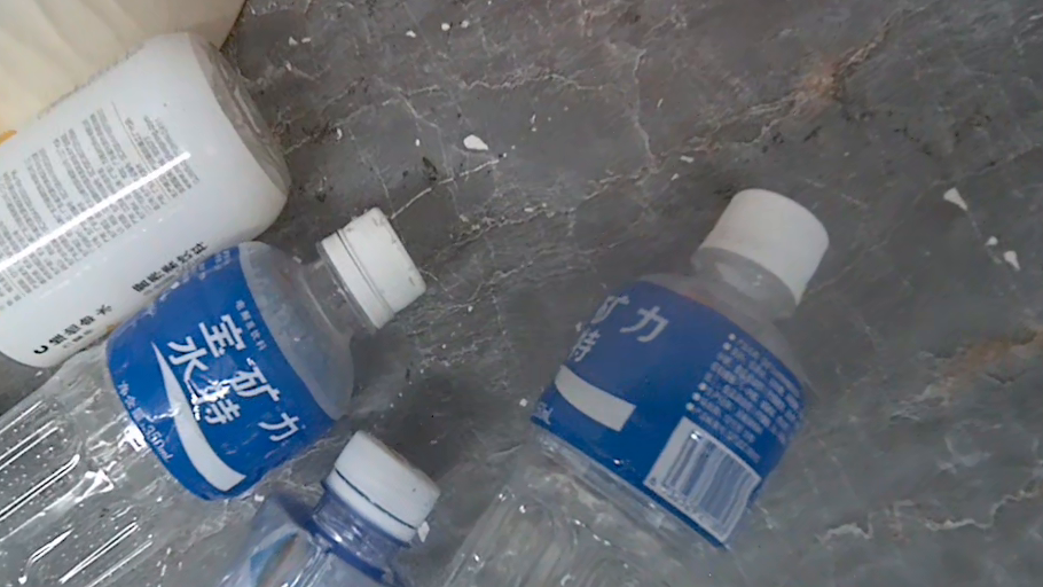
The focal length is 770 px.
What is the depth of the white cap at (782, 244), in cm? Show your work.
Real size ~ 2.9 cm
Edges: (723, 211), (818, 264)
Size in pixels = sqrt((818 - 723)**2 + (264 - 211)**2) = 109 px
Distance = focal length * real size / size in pixels = 770 * 2.9 / 109 = 20.5 cm
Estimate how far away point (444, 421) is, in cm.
26.6
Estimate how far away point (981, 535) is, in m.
0.233
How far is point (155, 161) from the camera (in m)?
0.229
